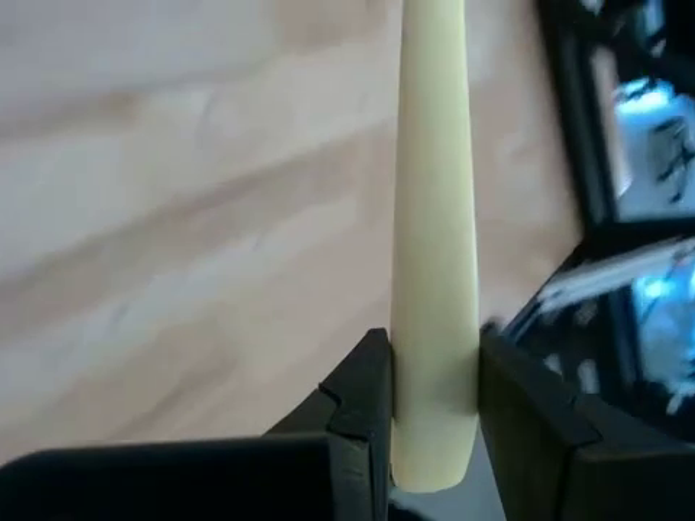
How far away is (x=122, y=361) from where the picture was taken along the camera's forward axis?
18.6 cm

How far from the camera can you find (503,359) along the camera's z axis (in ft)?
0.279

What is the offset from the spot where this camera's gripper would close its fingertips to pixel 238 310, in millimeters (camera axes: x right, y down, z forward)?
(-69, 3, 110)

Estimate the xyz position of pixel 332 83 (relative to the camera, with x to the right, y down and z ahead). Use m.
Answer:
(-0.008, -0.096, 0.255)

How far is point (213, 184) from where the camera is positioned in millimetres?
211

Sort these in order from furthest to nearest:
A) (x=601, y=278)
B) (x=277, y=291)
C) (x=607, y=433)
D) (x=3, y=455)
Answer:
1. (x=601, y=278)
2. (x=277, y=291)
3. (x=3, y=455)
4. (x=607, y=433)

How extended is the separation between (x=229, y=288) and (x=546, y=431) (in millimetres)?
172

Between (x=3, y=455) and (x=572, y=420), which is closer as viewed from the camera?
(x=572, y=420)

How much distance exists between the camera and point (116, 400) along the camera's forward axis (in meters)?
0.185

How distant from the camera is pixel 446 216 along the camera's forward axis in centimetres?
8.9

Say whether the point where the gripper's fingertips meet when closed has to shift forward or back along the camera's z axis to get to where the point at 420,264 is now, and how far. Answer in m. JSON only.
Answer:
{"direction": "back", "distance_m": 0.018}

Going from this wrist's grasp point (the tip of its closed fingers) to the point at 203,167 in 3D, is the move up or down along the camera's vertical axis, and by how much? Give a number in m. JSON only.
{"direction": "up", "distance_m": 0.060}

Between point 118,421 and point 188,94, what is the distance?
13.4cm

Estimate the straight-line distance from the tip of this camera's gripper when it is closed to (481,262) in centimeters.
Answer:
25.5

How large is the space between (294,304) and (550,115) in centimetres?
33.2

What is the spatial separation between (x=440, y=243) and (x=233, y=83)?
16.5 cm

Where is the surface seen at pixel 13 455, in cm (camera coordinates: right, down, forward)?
(-11.0, 6.5, 16.4)

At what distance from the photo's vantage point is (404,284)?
0.300ft

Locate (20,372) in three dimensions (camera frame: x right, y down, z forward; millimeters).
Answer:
(-109, 38, 166)

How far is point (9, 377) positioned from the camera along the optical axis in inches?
6.47

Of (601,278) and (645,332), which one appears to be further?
(645,332)

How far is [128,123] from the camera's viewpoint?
189mm

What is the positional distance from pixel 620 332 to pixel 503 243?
0.813ft

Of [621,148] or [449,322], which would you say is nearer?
[449,322]

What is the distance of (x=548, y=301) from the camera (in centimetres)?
41.4

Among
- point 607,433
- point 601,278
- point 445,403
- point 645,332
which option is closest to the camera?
point 607,433

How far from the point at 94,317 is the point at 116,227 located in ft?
0.112
